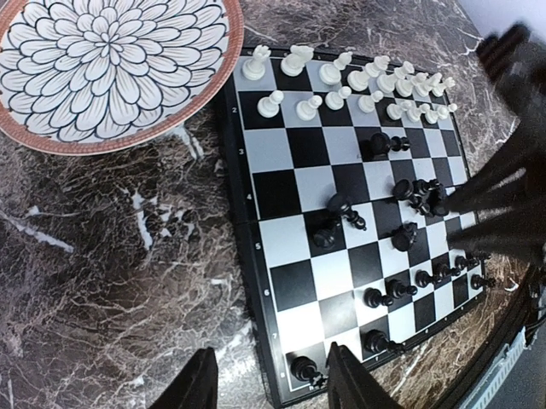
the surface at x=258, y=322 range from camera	7 in.
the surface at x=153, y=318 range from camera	7 in.
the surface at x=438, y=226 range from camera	10 in.
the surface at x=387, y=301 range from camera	8 in.
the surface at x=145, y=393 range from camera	7 in.
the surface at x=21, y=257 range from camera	6 in.
